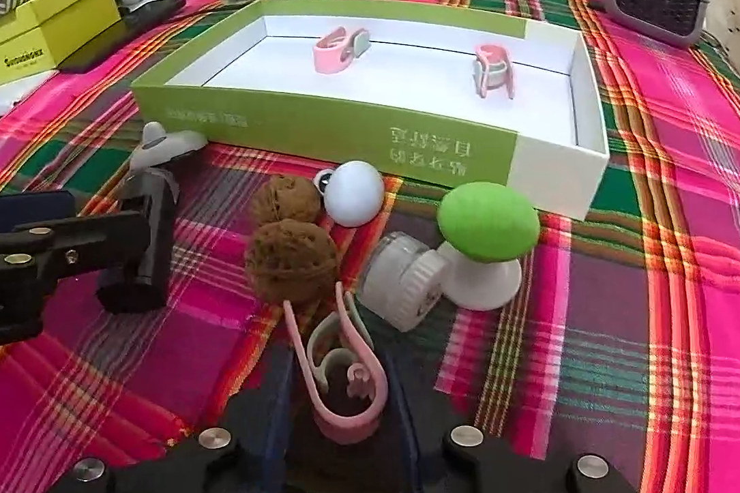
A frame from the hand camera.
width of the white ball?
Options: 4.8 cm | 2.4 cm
2.4 cm
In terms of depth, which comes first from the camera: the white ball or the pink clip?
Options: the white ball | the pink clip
the pink clip
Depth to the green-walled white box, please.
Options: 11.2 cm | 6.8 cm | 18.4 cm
18.4 cm
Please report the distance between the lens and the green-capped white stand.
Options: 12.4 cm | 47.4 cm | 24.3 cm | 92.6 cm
12.4 cm
